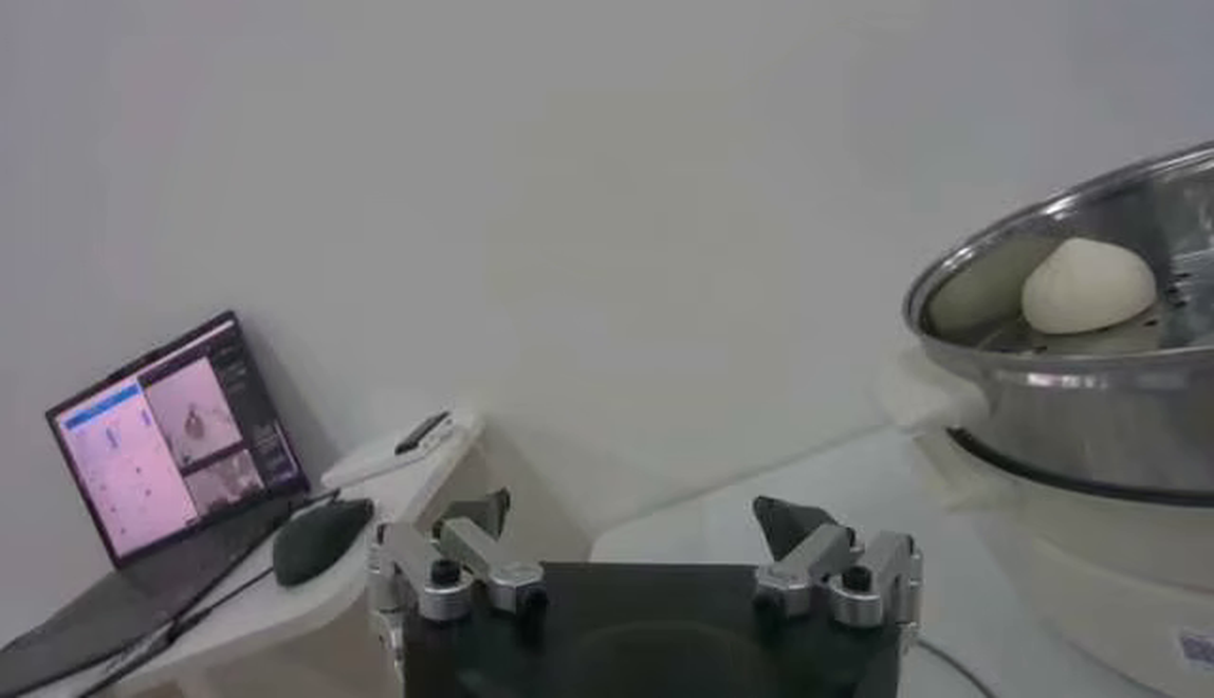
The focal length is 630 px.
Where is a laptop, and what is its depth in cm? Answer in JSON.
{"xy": [162, 444], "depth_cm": 83.1}
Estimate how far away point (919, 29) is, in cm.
57.6
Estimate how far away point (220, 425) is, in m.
0.804
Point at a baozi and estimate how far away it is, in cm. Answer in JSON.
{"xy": [1085, 287], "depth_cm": 40.6}
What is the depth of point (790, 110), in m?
0.621
